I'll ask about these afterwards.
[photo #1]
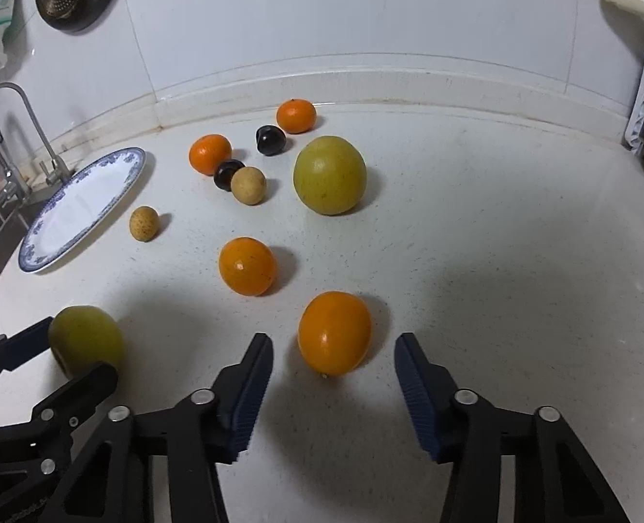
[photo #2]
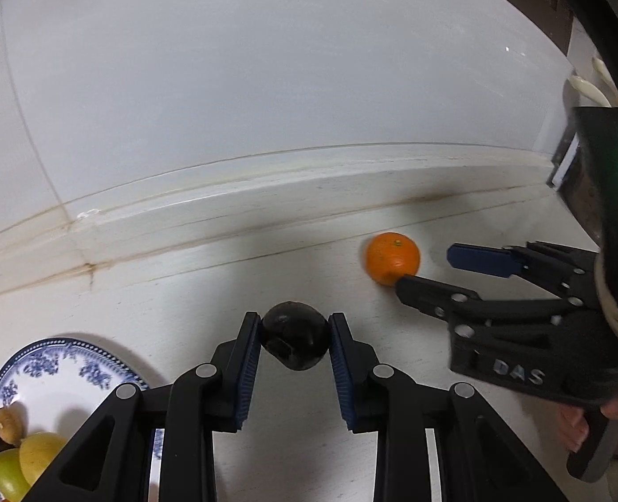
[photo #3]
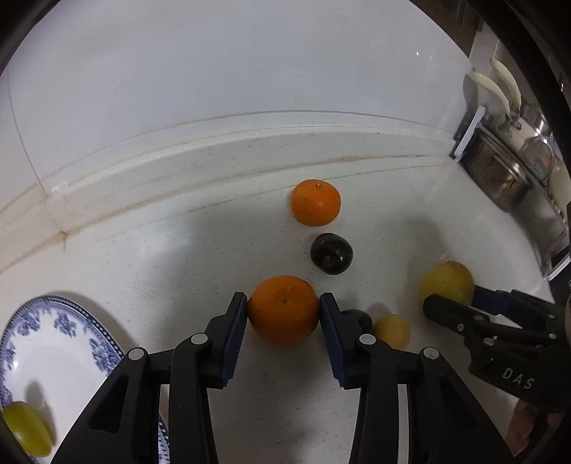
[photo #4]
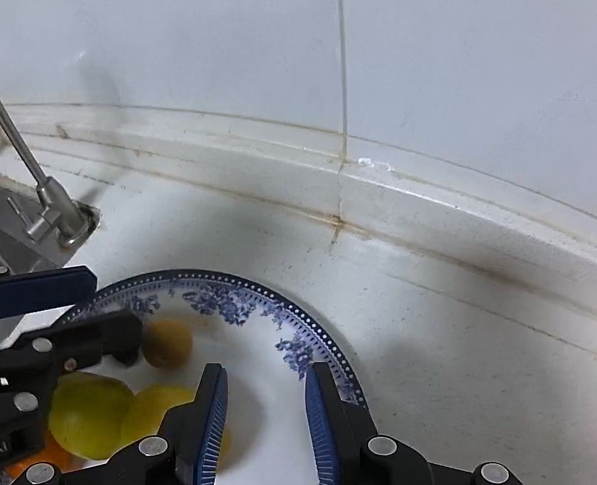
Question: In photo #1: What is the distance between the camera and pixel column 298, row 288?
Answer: ~16.4 cm

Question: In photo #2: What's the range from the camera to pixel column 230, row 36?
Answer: ~12.0 cm

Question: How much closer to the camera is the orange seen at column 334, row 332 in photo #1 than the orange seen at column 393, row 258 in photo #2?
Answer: 6.8 cm

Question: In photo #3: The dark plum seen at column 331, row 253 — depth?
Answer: ~14.4 cm

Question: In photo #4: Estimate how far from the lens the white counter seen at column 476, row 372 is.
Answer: ~18.7 cm

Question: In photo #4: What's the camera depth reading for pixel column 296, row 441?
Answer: ~16.6 cm

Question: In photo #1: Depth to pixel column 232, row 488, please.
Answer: ~9.8 cm

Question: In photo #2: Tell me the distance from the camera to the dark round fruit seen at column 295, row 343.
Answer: ~10.5 cm

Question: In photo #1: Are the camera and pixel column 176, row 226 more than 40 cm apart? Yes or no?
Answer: No

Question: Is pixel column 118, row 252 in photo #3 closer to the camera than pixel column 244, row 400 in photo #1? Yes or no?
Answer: No

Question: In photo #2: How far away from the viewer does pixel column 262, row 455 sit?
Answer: ~11.9 cm

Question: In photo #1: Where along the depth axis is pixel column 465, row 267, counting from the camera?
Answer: ~15.8 cm

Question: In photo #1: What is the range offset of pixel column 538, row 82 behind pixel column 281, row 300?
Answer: ~8.9 cm

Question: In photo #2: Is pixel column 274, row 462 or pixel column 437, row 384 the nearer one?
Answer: Pixel column 274, row 462

